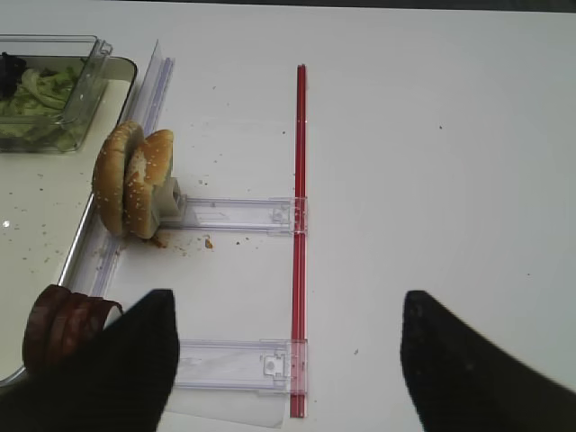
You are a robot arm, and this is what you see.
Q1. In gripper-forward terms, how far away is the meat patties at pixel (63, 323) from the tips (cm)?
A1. 13.4

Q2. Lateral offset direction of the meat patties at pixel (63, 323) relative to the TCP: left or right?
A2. left

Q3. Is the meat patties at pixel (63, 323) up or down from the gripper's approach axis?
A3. down

